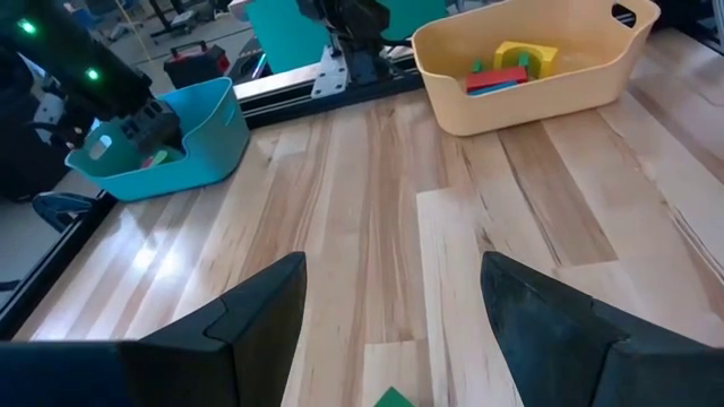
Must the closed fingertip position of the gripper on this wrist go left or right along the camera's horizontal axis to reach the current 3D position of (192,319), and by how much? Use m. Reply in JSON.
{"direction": "left", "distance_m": 0.040}

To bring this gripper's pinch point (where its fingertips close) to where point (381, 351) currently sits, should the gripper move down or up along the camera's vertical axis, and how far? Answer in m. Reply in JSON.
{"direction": "down", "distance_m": 0.078}

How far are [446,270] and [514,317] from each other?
19.2 centimetres

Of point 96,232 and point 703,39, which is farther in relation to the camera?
point 96,232

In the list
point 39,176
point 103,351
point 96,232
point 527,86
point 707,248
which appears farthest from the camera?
point 39,176

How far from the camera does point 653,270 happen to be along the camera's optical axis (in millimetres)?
232

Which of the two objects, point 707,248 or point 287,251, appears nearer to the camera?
point 707,248

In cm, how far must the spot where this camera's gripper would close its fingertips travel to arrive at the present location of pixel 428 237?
19.9

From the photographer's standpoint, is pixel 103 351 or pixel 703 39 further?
pixel 703 39

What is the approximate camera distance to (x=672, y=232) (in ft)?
0.810

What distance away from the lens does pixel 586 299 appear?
0.076 metres

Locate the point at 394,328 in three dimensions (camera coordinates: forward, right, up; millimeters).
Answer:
(255, 21, -85)

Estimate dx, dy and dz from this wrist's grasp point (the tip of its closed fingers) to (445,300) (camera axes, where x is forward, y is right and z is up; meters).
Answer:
(0.149, 0.047, -0.047)

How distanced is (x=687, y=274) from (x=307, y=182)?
32.9 cm

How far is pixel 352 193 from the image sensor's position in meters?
0.372

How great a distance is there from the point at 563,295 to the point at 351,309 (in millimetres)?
215

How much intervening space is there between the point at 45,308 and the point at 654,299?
539mm

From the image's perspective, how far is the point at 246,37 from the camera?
3549 millimetres

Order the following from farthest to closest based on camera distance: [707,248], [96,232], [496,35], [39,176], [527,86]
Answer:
[39,176] → [96,232] → [496,35] → [527,86] → [707,248]

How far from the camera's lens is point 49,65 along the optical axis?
1.102ft

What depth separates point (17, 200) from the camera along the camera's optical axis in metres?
2.726

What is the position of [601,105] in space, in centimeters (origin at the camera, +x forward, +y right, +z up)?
(35.5, 23.2, 9.9)

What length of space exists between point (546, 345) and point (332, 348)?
204 millimetres

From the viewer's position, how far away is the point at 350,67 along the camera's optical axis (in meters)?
0.482

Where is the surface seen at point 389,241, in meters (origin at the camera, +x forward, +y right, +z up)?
(0.313, 0.022, -0.029)

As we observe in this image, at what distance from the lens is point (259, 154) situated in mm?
483

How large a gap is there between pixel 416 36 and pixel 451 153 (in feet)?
0.471
